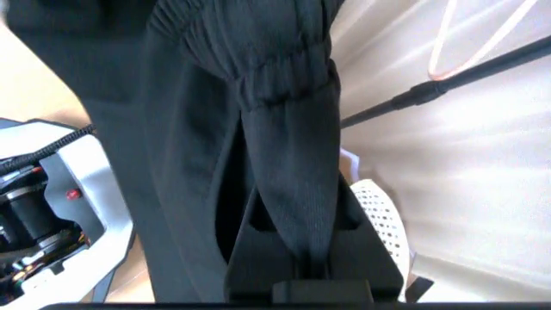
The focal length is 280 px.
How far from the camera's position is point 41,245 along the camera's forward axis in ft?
2.381

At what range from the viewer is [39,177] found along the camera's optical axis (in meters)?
0.731

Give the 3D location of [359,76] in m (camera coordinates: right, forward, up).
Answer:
(0.316, 1.029, 0.282)

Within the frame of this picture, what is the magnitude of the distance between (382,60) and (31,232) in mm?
1119

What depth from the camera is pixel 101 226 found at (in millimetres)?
758

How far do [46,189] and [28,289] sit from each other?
258 millimetres

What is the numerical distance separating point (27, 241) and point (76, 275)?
0.152m

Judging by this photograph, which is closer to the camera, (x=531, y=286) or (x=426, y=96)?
(x=426, y=96)

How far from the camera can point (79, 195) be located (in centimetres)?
74.6

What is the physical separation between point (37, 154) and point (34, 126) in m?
0.079

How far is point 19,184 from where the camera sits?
710 millimetres

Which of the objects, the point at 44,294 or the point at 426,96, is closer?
the point at 426,96

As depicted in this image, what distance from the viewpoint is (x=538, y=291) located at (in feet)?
2.723

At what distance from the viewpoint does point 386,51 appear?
867mm

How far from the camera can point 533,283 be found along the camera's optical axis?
83.9 cm

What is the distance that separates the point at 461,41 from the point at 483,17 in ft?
0.236

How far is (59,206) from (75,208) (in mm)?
37

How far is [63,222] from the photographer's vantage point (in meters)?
0.751

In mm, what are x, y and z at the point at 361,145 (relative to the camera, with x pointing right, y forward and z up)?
(401, 1278, 31)

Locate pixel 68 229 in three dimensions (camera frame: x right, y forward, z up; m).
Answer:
(-0.562, 0.756, -0.211)
